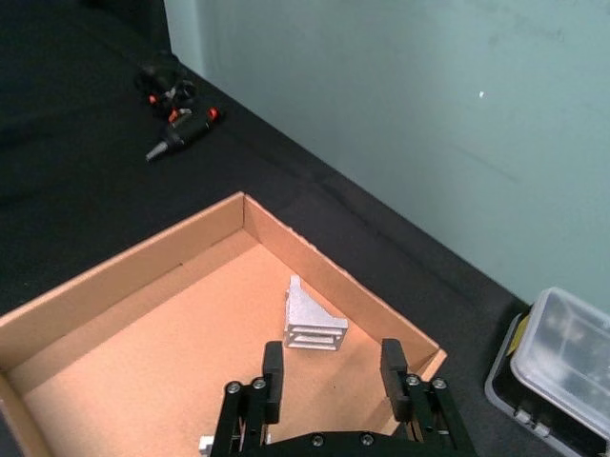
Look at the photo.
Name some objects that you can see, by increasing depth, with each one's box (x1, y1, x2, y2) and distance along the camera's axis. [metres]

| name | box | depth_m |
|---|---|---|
| clear plastic container | [511, 288, 610, 439] | 0.243 |
| silver metal corner bracket | [284, 275, 348, 350] | 0.248 |
| brown cardboard box | [0, 193, 446, 457] | 0.249 |

